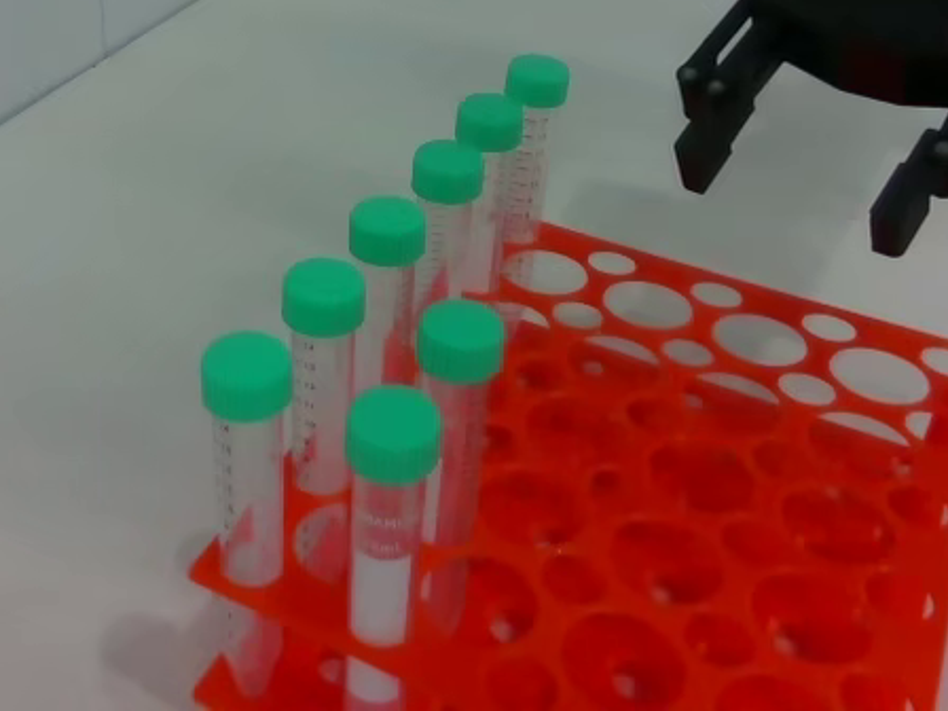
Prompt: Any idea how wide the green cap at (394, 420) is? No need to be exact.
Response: 19 mm

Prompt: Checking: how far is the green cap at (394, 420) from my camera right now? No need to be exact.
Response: 271 mm

